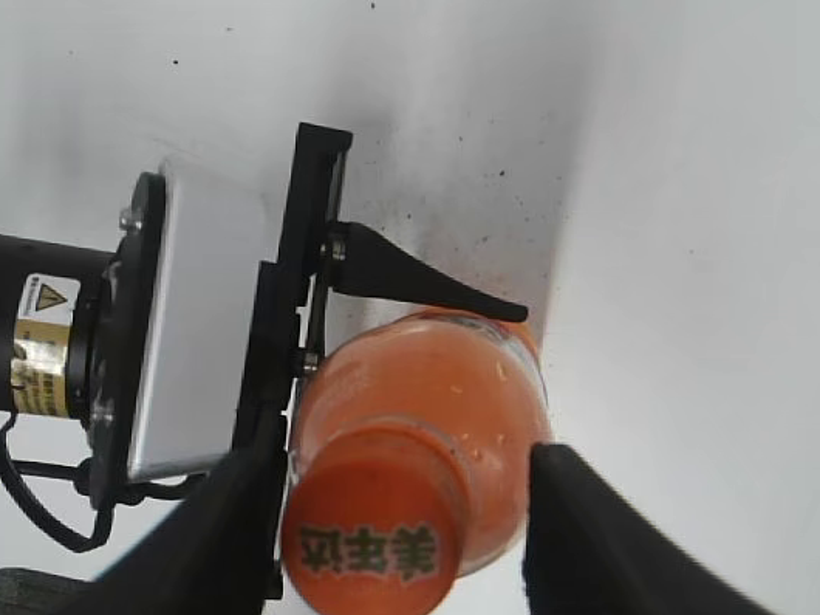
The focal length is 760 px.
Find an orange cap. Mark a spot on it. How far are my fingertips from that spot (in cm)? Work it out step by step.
Where the fingertips would meet: pixel (397, 503), depth ~ 12.1 cm
Orange cap: pixel (375, 519), depth ~ 13.7 cm
Ahead = object depth - fingertip depth = 13.7 - 12.1 = 1.6 cm
Right of the fingertips ~ -0.4 cm
Down from the fingertips ~ 0.6 cm
Straight-line distance = sqrt(ahead**2 + right**2 + down**2) = sqrt(1.6**2 + (-0.4)**2 + 0.6**2) = 1.8 cm
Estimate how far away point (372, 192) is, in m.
0.39
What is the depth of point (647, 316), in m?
0.37
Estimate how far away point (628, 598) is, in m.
0.08
